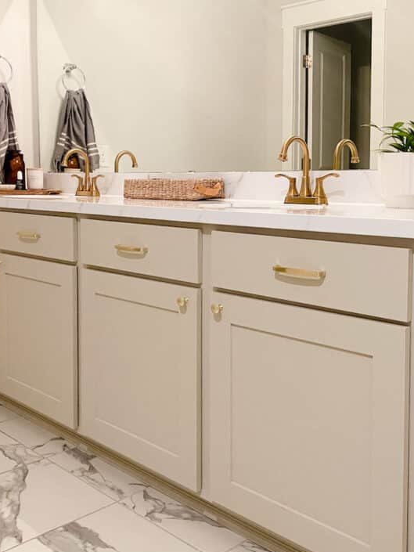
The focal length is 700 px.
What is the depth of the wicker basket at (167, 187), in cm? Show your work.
Opposite edges: (123, 189), (224, 190)
Actual size ≈ 35.3 cm
Apparent size = sqrt((224 - 123)^2 + (190 - 189)^2) = 101 px
Depth = focal length * actual size / apparent size = 700 * 35.3 / 101 = 244.7 cm
